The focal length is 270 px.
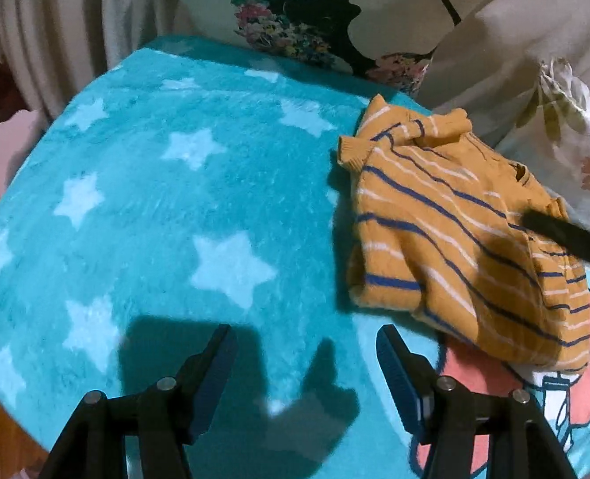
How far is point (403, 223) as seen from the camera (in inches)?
6.54

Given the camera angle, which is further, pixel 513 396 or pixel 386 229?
pixel 386 229

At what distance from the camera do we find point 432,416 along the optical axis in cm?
5.9

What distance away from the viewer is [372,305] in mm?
160

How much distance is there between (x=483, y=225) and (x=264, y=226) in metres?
0.189

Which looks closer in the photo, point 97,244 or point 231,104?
point 97,244

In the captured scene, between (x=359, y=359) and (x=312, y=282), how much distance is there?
62 millimetres

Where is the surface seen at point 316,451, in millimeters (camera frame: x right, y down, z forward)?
(12, 134, 134)

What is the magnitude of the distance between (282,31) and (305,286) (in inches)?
10.93

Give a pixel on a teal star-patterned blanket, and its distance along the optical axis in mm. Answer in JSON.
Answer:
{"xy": [169, 209], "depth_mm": 188}

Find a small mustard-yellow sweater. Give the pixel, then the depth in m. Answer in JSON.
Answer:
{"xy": [452, 235], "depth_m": 0.183}

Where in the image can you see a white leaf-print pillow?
[584,151]

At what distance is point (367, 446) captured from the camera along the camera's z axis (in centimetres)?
13.9

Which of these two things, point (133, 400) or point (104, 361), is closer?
point (133, 400)

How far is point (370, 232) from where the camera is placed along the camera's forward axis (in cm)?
16.4

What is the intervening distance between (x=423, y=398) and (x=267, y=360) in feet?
0.371

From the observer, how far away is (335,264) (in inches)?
7.62

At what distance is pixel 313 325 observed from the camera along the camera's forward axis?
17.2 centimetres

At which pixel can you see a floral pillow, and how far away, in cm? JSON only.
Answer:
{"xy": [301, 36], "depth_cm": 24.7}

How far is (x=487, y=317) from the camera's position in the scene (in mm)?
165

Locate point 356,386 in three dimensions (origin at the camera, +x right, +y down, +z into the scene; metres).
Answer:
(0.040, 0.096, 0.158)
